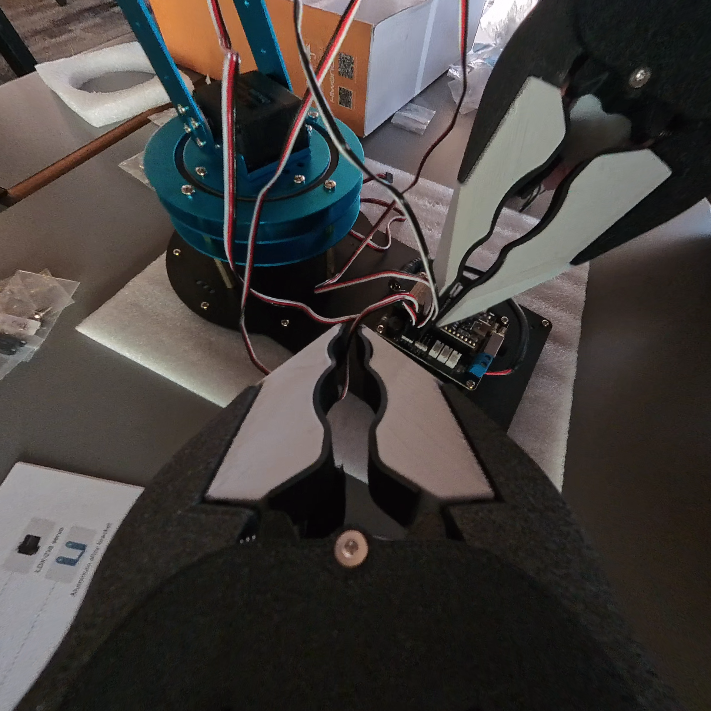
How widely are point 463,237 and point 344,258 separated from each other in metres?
0.110

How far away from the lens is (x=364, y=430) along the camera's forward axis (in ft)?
0.589

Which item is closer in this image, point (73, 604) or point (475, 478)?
point (475, 478)

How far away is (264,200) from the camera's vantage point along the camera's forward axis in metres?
0.153

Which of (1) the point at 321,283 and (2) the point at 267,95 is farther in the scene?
(1) the point at 321,283

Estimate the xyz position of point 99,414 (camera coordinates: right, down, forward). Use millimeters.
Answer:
(-152, 35, 176)

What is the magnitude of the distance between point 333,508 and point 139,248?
0.799ft

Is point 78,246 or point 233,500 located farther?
point 78,246

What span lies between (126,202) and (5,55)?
1.375 metres

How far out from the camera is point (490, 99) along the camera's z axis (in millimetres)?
118

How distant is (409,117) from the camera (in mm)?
351

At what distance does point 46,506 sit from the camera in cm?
15.3

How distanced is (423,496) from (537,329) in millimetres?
195

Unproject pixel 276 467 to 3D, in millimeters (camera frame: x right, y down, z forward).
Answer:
(-18, 26, 69)

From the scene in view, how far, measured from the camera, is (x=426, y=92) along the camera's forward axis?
394 millimetres

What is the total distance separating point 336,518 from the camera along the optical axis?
0.160 meters

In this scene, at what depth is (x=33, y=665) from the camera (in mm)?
126

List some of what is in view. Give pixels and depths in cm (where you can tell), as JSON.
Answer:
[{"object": "foam ring", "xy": [96, 80]}, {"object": "control board", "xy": [454, 342], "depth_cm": 17.4}, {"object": "blue robot-arm turntable", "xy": [250, 197], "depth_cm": 15.3}, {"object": "black base plate", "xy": [504, 393], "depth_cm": 18.9}, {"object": "red-white-black servo wire", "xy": [347, 365]}, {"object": "white foam sheet", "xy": [154, 327], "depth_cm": 20.1}]
